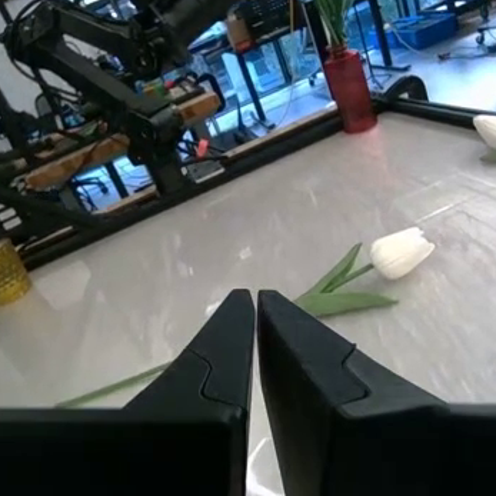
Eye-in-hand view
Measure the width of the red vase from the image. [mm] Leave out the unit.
48

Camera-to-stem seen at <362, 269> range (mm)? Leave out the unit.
382

